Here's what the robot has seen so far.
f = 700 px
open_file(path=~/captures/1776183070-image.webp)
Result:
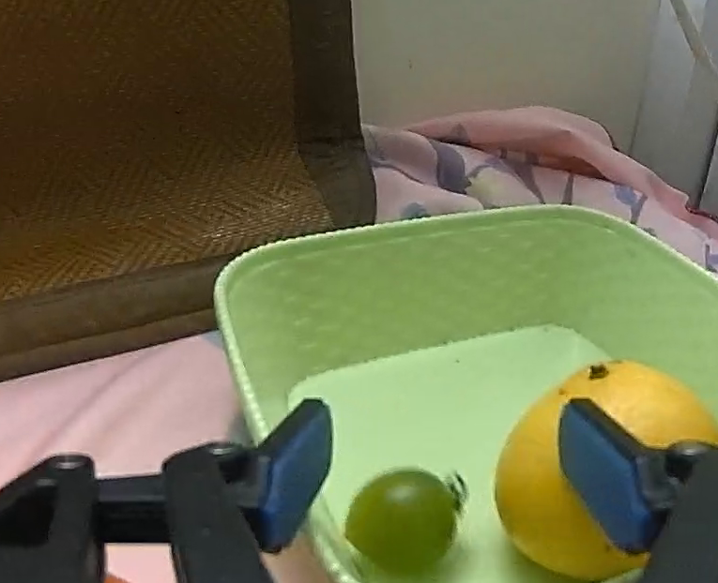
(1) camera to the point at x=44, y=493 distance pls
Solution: 3.5 in
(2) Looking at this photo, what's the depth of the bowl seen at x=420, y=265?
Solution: 10.9 in
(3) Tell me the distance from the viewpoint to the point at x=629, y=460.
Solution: 3.9 in
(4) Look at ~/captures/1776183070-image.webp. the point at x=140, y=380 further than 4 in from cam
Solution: yes
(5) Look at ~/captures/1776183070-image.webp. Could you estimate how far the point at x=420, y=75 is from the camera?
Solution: 15.7 in
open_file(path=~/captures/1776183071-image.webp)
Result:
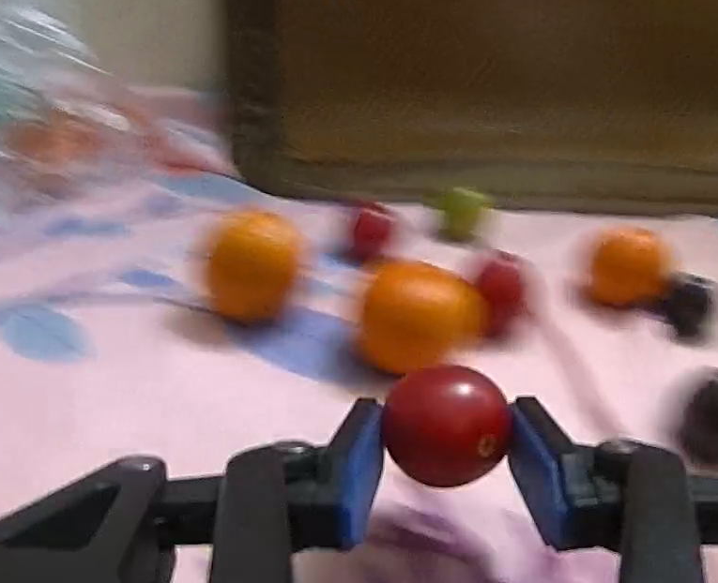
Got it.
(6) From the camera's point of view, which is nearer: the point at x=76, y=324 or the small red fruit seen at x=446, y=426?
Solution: the small red fruit seen at x=446, y=426
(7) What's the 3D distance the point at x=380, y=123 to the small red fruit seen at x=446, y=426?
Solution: 11.6 in
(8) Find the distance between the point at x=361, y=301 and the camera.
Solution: 8.7 in
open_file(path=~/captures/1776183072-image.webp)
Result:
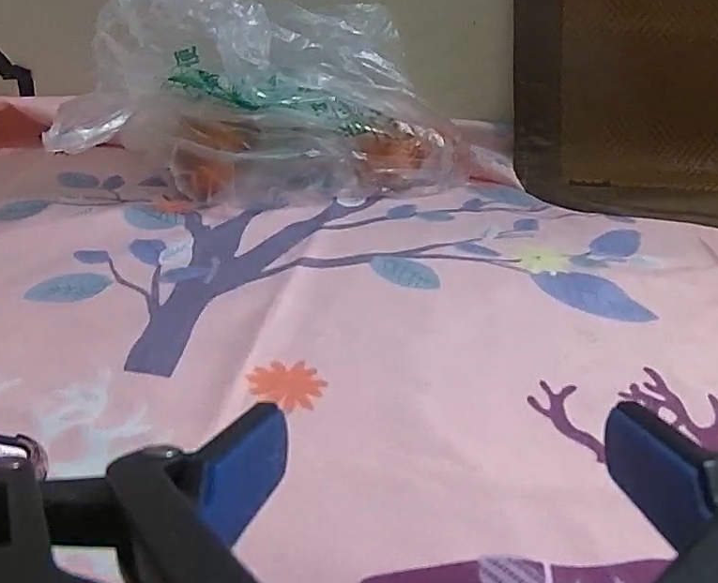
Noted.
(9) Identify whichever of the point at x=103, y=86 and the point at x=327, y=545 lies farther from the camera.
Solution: the point at x=103, y=86
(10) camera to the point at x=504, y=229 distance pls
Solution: 16.6 in
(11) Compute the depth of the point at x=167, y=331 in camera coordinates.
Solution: 12.4 in
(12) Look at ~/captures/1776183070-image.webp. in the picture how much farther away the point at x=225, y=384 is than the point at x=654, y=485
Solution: 6.8 in
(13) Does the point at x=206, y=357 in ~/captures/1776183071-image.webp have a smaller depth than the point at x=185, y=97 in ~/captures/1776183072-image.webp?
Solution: yes
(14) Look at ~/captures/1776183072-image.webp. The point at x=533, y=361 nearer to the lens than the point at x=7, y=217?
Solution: yes
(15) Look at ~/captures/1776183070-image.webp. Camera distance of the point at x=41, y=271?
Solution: 12.0 in
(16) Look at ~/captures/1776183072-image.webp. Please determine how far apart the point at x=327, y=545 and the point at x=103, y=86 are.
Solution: 13.5 in
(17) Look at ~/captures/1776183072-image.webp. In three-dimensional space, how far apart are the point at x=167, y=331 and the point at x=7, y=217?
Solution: 7.5 in
